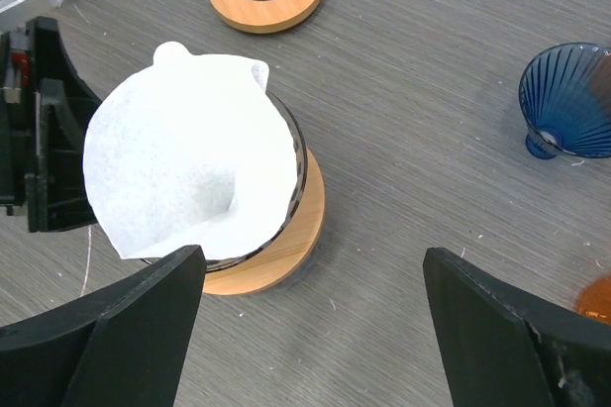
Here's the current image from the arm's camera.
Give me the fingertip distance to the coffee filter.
Roughly 101 millimeters.
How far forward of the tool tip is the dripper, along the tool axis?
Approx. 75 millimeters.
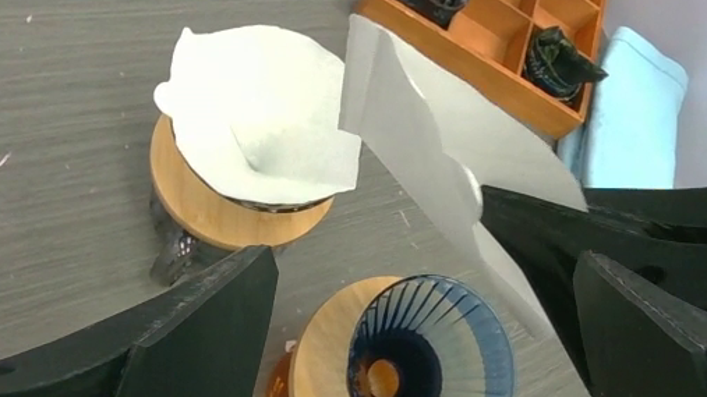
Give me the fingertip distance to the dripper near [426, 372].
Roughly 230 millimeters.
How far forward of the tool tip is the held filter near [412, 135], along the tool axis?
Approx. 40 millimeters.
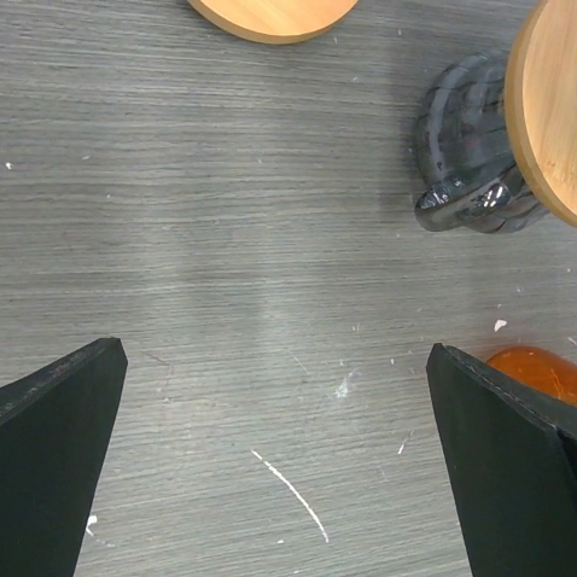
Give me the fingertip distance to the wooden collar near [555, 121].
Roughly 166 millimeters.
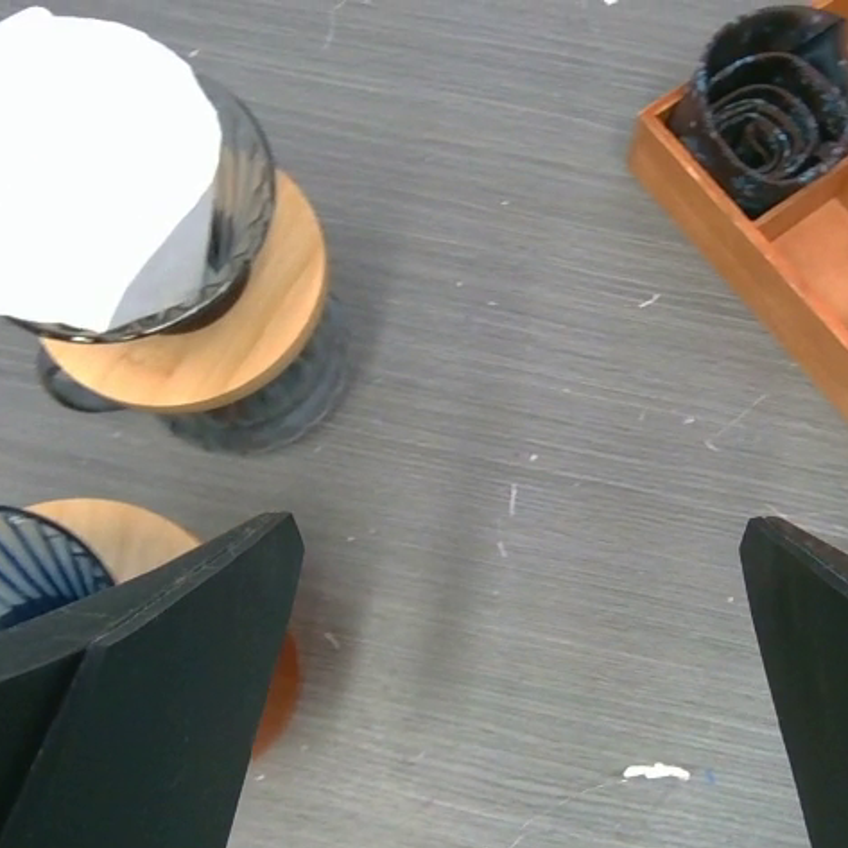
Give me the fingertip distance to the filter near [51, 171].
Roughly 197 millimeters.
